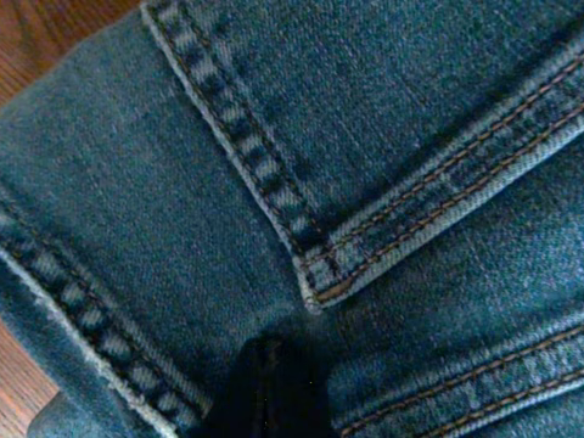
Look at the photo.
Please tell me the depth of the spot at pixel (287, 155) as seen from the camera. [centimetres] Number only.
9.0
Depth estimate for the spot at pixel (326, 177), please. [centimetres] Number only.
8.9
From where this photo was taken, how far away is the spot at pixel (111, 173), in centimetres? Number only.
9.3
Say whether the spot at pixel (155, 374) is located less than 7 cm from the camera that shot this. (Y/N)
N
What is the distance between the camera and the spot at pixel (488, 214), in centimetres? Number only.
8.7
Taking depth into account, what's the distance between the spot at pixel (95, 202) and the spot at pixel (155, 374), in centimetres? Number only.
4.4
